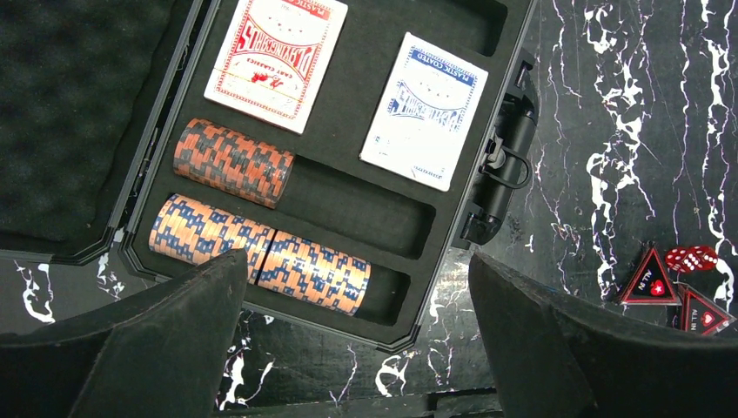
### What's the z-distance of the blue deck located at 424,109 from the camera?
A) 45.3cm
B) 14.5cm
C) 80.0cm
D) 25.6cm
D

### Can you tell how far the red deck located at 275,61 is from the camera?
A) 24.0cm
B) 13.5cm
A

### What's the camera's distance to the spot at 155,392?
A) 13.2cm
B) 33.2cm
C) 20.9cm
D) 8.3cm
D

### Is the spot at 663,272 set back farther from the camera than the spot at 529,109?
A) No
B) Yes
B

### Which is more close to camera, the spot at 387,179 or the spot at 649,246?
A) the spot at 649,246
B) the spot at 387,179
B

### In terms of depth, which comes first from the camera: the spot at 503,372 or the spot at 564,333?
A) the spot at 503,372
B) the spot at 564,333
B

